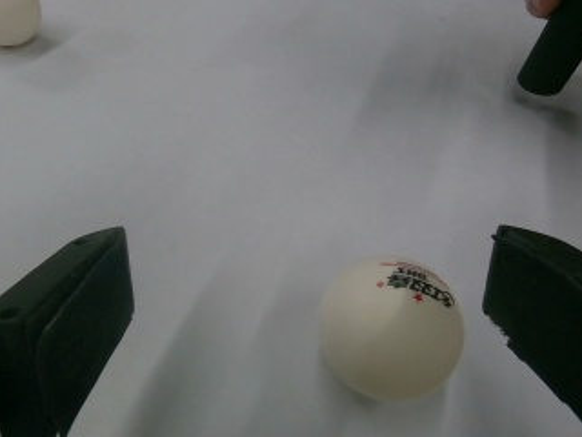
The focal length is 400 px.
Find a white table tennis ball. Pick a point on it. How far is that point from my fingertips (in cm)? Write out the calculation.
Where the fingertips would meet: pixel (301, 244), depth ≈ 11.4 cm
White table tennis ball: pixel (391, 317), depth ≈ 9.8 cm
Forward = object depth − fingertip depth = 9.8 − 11.4 = -1.6 cm
Right of the fingertips ≈ 2.1 cm
Down from the fingertips ≈ 1.7 cm
Straight-line distance = √(forward² + right² + down²) = √((-1.6)² + 2.1² + 1.7²) = 3.1 cm
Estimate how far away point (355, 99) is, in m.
0.222
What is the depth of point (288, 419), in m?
0.116
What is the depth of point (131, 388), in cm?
11.7
